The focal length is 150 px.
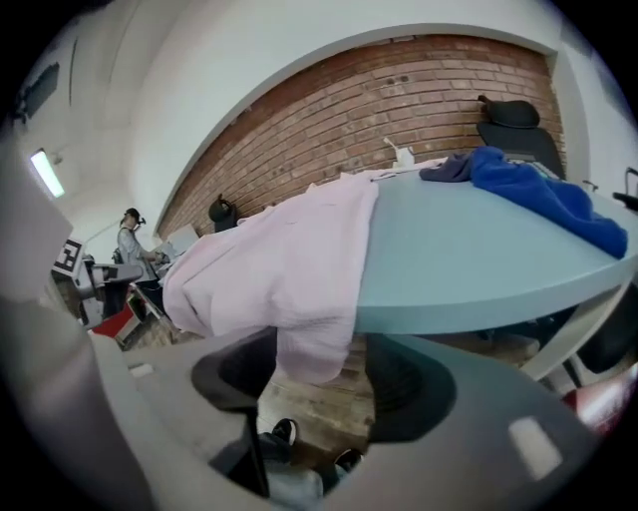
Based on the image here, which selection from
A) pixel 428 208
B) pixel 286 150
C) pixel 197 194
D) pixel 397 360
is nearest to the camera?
pixel 397 360

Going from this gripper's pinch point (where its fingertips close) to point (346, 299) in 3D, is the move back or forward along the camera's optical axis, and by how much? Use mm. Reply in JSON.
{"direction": "back", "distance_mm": 32}

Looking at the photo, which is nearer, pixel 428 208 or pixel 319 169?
pixel 428 208

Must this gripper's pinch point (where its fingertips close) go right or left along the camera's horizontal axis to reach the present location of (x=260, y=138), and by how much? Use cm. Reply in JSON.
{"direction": "left", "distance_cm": 36.5}

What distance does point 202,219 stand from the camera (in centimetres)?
138.4

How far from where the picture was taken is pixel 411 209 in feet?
0.488

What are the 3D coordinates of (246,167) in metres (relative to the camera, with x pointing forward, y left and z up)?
(0.906, 0.512, 0.610)

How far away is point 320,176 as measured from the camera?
0.799 metres

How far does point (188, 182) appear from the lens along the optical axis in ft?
3.854

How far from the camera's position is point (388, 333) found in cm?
7.9

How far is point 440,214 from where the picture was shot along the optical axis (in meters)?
0.118

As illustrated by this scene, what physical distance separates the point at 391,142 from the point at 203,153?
1.377 m

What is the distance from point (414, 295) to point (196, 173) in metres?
1.757

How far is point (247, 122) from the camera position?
0.728m

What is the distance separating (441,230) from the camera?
0.316ft

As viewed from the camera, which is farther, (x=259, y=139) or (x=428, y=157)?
(x=259, y=139)

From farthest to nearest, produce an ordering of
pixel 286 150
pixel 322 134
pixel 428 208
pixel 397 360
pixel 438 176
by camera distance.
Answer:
pixel 286 150 → pixel 322 134 → pixel 438 176 → pixel 428 208 → pixel 397 360

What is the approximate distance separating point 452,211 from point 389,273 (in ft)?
0.352

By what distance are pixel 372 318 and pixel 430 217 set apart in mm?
111

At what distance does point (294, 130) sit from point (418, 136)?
64.3 cm

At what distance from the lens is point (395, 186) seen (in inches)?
10.86

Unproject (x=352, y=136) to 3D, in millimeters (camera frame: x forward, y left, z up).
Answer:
(634, -161, 593)

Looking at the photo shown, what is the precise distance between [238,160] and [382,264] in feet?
4.010

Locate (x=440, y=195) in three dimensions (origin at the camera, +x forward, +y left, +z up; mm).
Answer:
(159, -157, 78)

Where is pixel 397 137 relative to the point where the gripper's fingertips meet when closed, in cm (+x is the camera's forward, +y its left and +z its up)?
(46.0, -37.5, 61.4)

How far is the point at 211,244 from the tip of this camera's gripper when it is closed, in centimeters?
45.2

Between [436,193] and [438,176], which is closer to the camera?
[436,193]
